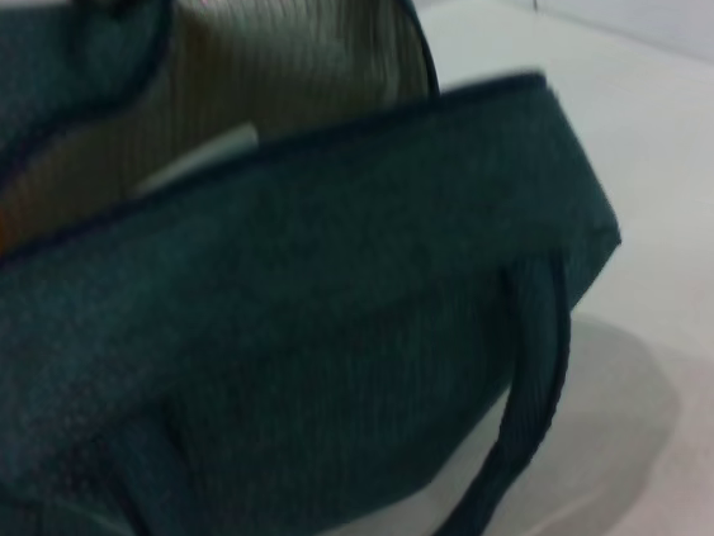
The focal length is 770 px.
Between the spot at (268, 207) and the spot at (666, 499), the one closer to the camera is the spot at (268, 207).
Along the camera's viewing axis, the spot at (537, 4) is 74.4 cm out.
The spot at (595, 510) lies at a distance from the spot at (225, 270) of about 19.3 cm.
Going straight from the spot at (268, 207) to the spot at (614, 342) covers 24.1 cm.
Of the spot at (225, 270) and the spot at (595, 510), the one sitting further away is the spot at (595, 510).
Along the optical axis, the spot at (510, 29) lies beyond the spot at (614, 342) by 36.5 cm.
